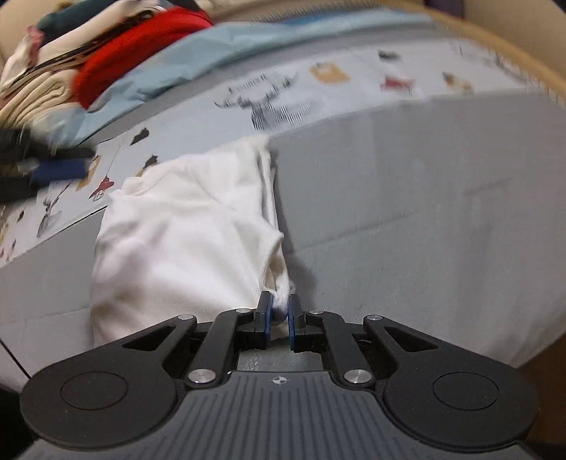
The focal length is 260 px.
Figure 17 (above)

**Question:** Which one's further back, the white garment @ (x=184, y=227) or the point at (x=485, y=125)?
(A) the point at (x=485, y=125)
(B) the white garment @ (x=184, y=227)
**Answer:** (A)

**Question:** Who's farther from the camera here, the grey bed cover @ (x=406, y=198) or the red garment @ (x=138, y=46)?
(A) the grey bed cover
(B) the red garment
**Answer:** (B)

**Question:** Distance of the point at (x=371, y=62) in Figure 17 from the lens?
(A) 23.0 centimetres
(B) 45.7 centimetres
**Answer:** (B)

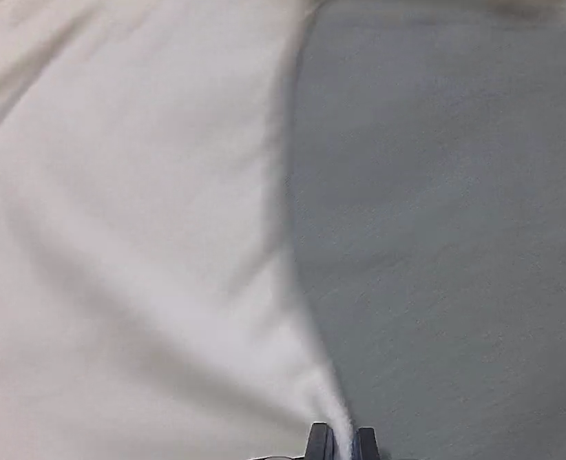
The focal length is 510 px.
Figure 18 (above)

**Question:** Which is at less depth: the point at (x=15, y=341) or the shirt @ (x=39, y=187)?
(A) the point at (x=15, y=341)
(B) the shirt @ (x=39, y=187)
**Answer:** (A)

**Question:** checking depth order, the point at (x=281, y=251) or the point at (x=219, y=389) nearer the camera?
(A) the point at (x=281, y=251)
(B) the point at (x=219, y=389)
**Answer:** (B)

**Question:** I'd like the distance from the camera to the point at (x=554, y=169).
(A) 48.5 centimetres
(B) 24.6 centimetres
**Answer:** (B)

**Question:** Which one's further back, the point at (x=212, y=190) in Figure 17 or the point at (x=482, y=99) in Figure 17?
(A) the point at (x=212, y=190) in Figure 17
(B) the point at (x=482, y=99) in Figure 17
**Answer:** (B)

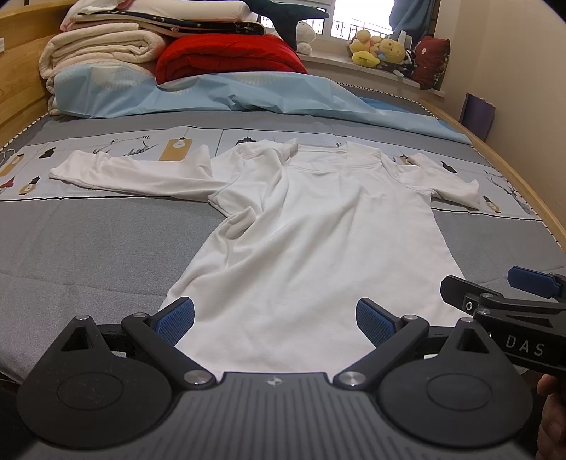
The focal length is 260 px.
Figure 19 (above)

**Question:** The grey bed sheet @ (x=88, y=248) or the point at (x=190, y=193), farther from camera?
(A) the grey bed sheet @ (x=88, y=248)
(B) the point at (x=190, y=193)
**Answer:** (B)

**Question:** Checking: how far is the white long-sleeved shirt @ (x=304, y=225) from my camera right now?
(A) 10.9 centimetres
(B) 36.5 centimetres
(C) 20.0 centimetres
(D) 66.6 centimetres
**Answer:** (B)

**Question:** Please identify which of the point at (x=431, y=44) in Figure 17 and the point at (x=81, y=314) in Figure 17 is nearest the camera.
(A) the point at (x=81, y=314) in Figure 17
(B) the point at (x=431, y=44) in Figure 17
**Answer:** (A)

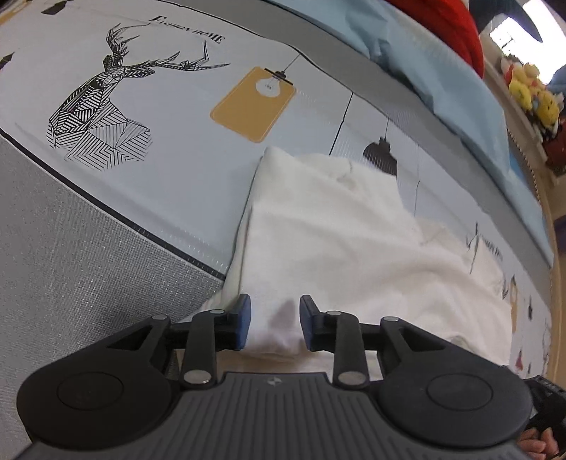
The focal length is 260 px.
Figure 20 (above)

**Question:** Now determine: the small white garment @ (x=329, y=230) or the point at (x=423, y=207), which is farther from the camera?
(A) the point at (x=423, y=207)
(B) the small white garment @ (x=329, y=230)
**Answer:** (A)

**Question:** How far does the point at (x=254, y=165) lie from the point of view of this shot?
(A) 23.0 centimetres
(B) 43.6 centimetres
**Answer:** (A)

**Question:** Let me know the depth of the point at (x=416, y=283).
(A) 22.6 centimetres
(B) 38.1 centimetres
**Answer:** (A)

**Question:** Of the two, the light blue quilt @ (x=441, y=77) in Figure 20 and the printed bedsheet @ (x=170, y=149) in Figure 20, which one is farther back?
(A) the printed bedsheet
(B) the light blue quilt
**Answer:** (B)

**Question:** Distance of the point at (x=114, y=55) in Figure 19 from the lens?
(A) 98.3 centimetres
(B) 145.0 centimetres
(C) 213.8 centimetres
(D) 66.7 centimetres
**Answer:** (D)

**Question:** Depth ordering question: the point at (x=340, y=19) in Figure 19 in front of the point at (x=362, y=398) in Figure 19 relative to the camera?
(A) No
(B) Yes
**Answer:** (A)

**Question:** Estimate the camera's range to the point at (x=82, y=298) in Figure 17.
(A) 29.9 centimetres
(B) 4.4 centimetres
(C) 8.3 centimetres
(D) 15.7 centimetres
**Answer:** (A)

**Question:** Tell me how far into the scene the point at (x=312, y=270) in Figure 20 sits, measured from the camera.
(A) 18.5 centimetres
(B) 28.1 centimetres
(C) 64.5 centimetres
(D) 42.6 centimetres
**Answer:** (A)

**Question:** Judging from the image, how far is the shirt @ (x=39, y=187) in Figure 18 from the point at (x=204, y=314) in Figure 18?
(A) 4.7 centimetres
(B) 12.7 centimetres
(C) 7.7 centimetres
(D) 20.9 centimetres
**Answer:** (B)

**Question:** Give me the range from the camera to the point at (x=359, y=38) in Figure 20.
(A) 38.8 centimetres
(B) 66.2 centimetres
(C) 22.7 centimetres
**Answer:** (A)

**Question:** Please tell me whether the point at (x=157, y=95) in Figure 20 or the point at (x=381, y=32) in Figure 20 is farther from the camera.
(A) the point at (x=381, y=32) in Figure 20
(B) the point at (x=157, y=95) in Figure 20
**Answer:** (A)

